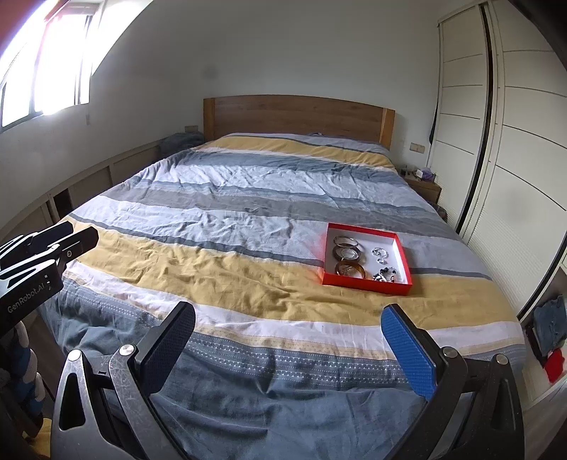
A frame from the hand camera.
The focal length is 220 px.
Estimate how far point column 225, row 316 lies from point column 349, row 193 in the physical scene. roughly 75.8 cm
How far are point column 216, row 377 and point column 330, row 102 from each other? roughly 208.9 cm
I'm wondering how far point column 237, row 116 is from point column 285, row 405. roughly 219.3 cm
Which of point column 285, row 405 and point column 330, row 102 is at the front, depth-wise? point column 285, row 405
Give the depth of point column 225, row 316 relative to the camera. roughly 36.8 cm
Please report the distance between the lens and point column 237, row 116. roughly 183.1 cm
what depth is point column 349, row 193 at roughly 92.3 cm
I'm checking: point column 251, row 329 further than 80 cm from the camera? no
